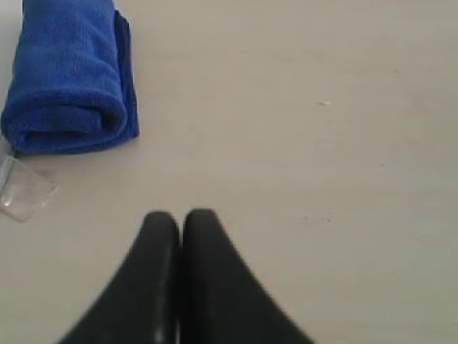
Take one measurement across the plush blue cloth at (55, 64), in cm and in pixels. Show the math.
Real size ~ 7.8 cm
Endpoints: (13, 66), (130, 63)
Size in pixels = sqrt((130 - 13)**2 + (66 - 63)**2) = 117 px
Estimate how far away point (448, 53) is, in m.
0.466
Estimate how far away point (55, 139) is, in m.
0.382
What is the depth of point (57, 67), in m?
0.385
